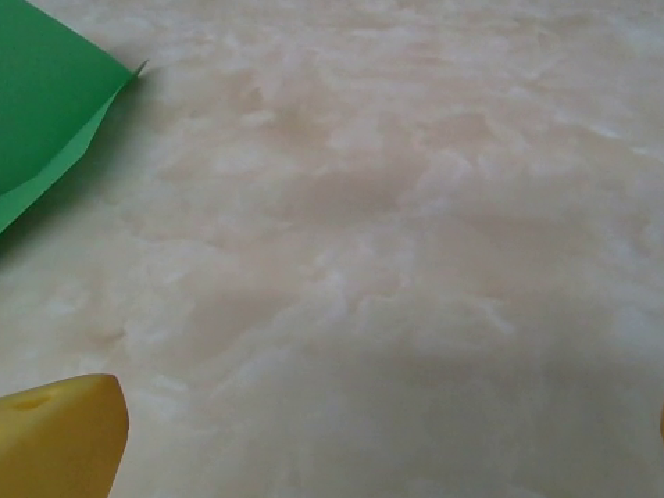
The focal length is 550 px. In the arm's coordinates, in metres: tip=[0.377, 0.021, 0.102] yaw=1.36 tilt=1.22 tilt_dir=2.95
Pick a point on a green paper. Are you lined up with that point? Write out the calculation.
Green paper: pixel (34, 88)
Where the gripper would land if it went straight down: below the picture
Error right in the picture ≈ -0.174 m
Error up in the picture ≈ 0.179 m
Picture right, in the arm's axes = (cos(yaw), sin(yaw)) = (cos(1.36), sin(1.36)) = (0.209, 0.978)
Picture up, in the arm's axes = (-sin(yaw), cos(yaw)) = (-0.978, 0.209)
Move = error right · picture right + error up · picture up = -0.174 · (0.209, 0.978) + 0.179 · (-0.978, 0.209) = (-0.211, -0.133) m
New position = tip + move = (0.377, 0.021) + (-0.211, -0.133) = (0.166, -0.112) m
Length of the move = √((-0.211)² + (-0.133)²) = 0.249 m
Lined up (within 0.02 m)? 0.249 ≥ 0.02, so no
